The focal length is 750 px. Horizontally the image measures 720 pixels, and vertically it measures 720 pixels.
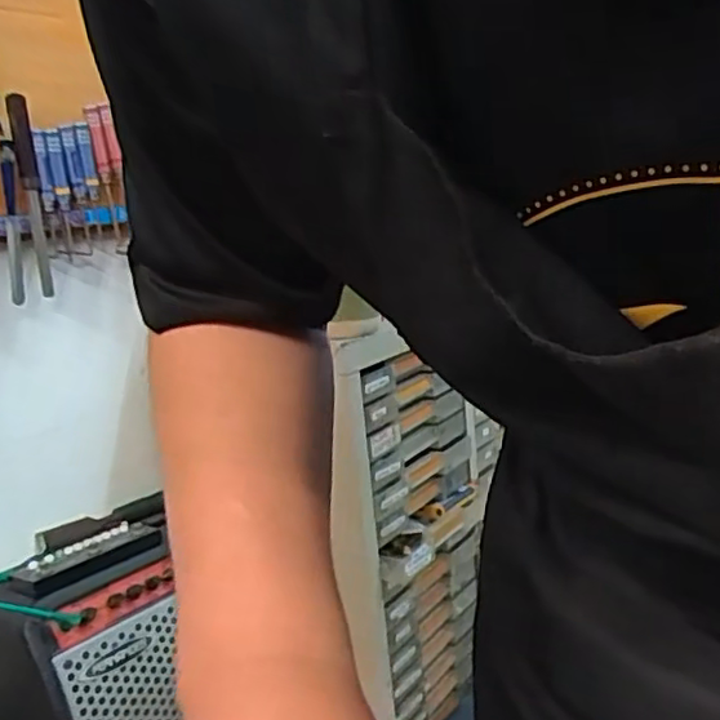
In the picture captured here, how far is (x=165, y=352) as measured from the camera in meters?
0.39

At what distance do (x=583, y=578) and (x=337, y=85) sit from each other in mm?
349

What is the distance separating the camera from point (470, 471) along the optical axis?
1069 mm

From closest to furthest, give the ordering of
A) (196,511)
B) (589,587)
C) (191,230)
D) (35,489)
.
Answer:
(196,511)
(191,230)
(589,587)
(35,489)

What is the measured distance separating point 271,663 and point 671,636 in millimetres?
289

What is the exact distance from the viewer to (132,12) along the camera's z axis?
0.28 m

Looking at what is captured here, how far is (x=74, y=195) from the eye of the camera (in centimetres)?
88.1

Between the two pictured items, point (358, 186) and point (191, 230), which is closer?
point (358, 186)

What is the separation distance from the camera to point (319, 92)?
0.775 ft

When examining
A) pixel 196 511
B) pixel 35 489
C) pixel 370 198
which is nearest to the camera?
pixel 370 198

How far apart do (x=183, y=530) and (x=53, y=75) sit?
722 millimetres

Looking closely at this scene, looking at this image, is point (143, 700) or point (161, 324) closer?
point (161, 324)

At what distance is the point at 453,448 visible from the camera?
3.384ft

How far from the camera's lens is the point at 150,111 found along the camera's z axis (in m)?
0.32

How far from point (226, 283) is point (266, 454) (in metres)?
0.09

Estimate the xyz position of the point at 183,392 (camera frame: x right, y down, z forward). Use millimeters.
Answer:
(-86, 16, 366)

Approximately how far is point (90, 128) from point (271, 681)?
2.635 feet

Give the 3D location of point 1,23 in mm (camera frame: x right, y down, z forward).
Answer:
(-388, -364, 825)

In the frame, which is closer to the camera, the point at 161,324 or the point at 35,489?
the point at 161,324

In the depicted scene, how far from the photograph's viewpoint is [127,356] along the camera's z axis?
1011 mm

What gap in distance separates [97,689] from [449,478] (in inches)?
20.03

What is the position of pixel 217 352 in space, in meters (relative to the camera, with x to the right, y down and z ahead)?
(-0.071, -0.003, 0.373)

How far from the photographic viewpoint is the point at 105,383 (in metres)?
1.01
